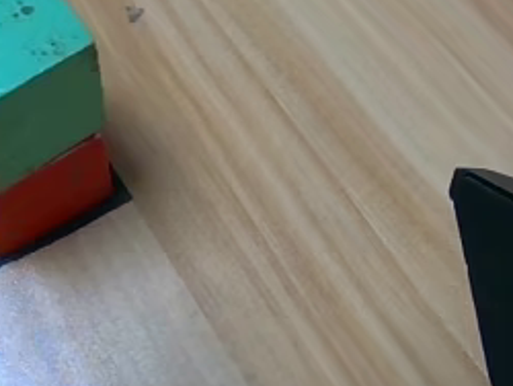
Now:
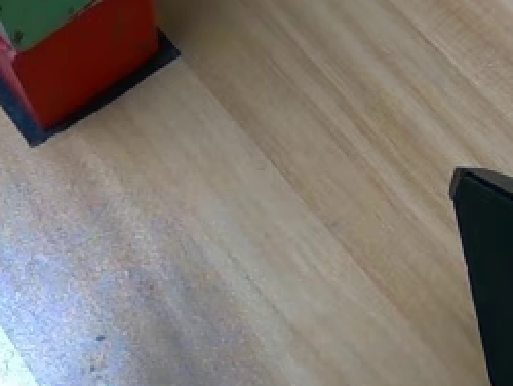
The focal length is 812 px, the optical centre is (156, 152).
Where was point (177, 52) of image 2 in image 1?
[129, 196]
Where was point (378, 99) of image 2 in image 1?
[306, 262]
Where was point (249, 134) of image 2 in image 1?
[185, 282]
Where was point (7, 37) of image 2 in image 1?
out of view
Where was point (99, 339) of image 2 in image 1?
out of view
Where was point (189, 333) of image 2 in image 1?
out of view
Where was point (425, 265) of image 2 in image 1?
out of view
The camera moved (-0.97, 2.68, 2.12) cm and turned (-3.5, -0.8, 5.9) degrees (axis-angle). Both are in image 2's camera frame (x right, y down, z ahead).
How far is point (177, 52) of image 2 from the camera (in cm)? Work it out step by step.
Match in image 1: (129, 196)
Lens distortion: small
Without the rotation = (129, 196) rotated by (3.5, 0.8, -5.9) degrees = (142, 148)
Parallax in y = 148 − 52 = 96 px
Pixels from centre = 148 − 152 = -4 px
Depth = (focal length × move down − pixels from centre × move ahead) ÷ parallax = (812 × 2.68 − (-4) × 2.12) ÷ 96 = (2176.16 − (-8.48)) ÷ 96 = 2184.64 ÷ 96 = 22.8 cm
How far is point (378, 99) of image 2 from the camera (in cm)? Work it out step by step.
Match in image 1: (306, 262)
Lens distortion: small
Without the rotation = (306, 262) rotated by (3.5, 0.8, -5.9) degrees = (325, 196)
Parallax in y = 196 − 99 = 97 px
Pixels from centre = 196 − 152 = 44 px
Depth = (focal length × move down − pixels from centre × move ahead) ÷ parallax = (812 × 2.68 − 44 × 2.12) ÷ 97 = (2176.16 − 93.28) ÷ 97 = 2082.88 ÷ 97 = 21.5 cm
